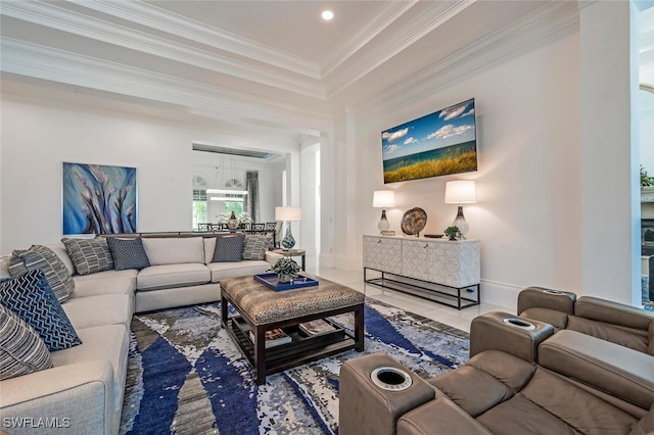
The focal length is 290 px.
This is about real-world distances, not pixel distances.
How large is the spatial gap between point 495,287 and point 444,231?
0.93 meters

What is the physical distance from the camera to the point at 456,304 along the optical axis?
3572mm

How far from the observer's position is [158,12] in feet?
11.1

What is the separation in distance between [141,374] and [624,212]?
12.8ft

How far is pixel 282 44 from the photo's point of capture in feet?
13.3

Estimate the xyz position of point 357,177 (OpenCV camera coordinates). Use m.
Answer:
(0.61, -0.82, 5.80)

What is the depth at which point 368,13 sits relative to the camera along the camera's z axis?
343 centimetres

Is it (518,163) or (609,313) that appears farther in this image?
(518,163)

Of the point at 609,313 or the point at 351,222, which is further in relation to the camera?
the point at 351,222

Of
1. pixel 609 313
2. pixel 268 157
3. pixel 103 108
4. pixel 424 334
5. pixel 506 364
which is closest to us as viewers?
pixel 506 364

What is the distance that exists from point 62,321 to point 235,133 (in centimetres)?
638

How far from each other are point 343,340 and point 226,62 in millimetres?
4073

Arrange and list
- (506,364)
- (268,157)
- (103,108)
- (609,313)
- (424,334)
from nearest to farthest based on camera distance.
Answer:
1. (506,364)
2. (609,313)
3. (424,334)
4. (103,108)
5. (268,157)

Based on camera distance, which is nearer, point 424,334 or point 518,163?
point 424,334

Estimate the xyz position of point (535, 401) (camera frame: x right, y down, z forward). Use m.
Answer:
(0.79, 0.70, 1.08)

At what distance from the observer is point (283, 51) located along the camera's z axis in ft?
13.9

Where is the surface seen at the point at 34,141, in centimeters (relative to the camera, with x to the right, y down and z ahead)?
(-515, -134, 502)

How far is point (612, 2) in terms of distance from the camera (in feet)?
7.85

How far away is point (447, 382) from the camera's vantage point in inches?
45.8

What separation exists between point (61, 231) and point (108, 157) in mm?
1584

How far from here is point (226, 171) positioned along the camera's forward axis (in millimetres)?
10523

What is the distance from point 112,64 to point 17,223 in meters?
3.33

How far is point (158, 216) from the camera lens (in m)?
6.13
